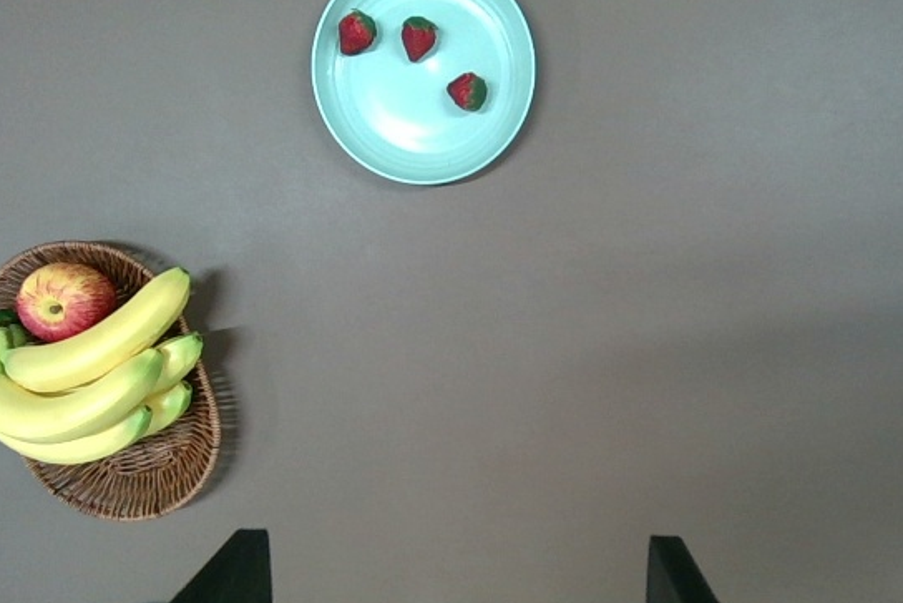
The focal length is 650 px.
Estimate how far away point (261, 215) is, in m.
0.61
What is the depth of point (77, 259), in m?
0.59
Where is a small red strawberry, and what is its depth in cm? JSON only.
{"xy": [419, 30], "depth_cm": 55.3}
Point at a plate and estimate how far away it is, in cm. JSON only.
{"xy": [385, 105], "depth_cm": 59.0}
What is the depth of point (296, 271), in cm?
62.1
